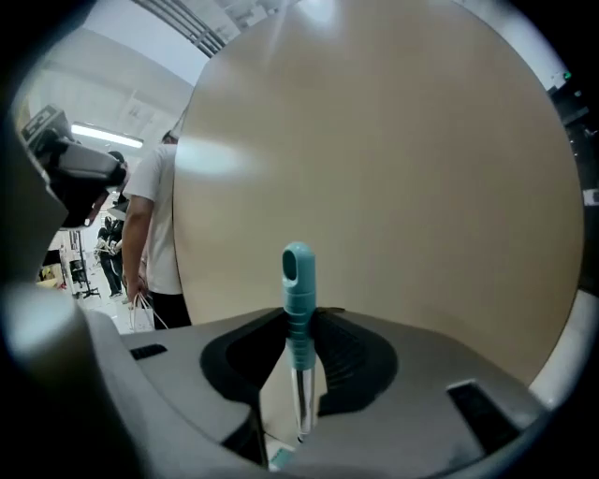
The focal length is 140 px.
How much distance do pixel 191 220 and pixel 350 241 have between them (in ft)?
1.075

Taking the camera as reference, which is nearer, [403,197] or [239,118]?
[403,197]

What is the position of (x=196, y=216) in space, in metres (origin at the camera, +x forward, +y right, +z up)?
(0.260, -0.222, 0.046)

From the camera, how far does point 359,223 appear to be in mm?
135

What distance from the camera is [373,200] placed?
0.127m

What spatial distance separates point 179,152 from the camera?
0.961ft

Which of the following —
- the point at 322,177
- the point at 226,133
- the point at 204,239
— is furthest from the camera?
the point at 204,239

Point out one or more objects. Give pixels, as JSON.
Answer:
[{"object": "teal grip", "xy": [298, 280]}]

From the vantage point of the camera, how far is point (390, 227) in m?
0.123

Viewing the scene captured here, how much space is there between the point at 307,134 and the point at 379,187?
103 millimetres

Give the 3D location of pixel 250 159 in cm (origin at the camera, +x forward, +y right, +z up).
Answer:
(18.3, -7.2, 11.4)

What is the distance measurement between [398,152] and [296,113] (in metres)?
0.133

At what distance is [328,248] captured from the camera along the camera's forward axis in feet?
0.500

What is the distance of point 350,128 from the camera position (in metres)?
0.125

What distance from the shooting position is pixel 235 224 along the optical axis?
8.19 inches

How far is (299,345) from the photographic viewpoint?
95 mm

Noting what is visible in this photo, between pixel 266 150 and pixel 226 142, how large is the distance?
10.1 centimetres

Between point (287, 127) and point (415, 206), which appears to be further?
point (287, 127)
